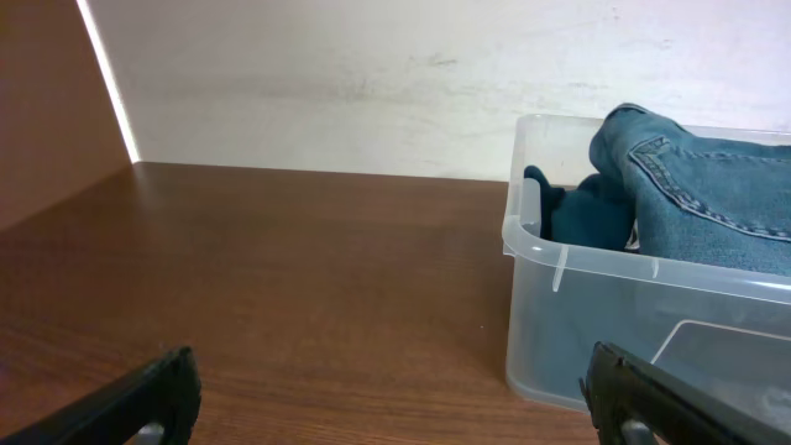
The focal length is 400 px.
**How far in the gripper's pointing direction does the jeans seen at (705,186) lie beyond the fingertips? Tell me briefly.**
Approximately 18.5 centimetres.

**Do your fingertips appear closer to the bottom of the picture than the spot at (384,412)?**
No.

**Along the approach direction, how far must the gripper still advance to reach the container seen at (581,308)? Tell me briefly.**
10.8 centimetres or so.

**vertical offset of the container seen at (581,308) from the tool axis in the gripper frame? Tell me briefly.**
Shift 6.7 centimetres down.

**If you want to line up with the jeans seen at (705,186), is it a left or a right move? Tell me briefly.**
Right.

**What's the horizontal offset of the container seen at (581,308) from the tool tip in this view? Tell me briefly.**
Should be 10.3 centimetres right.

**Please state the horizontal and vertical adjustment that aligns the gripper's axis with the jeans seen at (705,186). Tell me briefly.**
Move the gripper 21.1 centimetres right and 2.4 centimetres down.

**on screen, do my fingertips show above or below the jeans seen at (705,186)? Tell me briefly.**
In the 2D image, the fingertips are below the jeans seen at (705,186).

